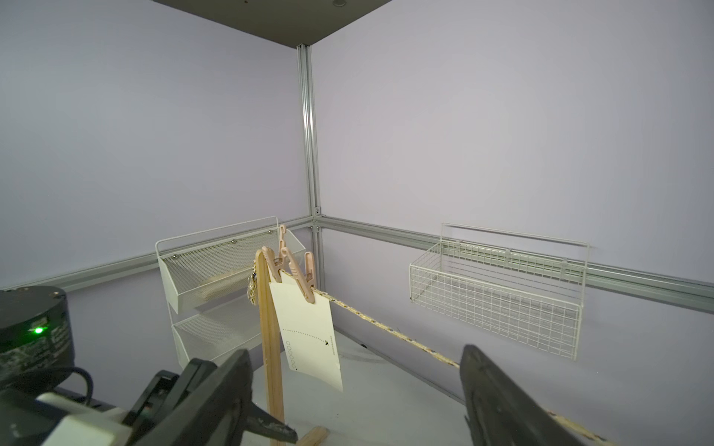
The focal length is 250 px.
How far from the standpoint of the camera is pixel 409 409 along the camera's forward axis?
2.086 ft

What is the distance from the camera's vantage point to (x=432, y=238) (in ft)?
2.087

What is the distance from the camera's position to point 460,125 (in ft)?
1.808

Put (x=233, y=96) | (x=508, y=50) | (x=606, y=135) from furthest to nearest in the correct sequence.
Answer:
(x=233, y=96), (x=508, y=50), (x=606, y=135)

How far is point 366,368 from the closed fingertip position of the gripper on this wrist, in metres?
0.775

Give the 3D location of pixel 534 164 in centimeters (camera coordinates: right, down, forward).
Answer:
(34.5, -9.4, 47.4)

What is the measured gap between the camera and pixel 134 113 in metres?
0.548

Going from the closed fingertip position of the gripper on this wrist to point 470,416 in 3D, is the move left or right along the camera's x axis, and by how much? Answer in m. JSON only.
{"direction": "right", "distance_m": 0.041}

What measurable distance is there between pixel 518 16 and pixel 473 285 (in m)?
0.508

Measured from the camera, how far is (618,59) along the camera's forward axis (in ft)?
1.250

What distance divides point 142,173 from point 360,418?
74.9 cm

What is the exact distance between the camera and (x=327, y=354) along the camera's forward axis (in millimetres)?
332

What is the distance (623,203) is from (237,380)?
1.905 ft

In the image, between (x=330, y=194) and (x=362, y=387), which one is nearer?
(x=362, y=387)

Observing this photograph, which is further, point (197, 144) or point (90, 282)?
point (197, 144)

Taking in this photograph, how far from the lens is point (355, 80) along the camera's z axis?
724 millimetres

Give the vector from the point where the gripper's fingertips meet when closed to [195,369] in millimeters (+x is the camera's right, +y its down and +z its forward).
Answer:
(-111, 49, 81)

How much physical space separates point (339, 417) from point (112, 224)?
0.670 meters

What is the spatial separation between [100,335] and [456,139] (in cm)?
87.9

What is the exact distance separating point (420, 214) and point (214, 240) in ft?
1.854

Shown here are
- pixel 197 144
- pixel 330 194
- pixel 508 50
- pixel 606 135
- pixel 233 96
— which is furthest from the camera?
pixel 330 194

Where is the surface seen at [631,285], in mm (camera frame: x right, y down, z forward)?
(458, 105, 410)

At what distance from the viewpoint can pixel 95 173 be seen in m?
0.514

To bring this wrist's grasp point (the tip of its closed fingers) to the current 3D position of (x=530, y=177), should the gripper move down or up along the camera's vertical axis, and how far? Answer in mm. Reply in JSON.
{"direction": "up", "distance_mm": 123}

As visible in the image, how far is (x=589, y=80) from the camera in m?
0.406

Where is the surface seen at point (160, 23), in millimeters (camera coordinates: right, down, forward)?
(-434, -409, 563)
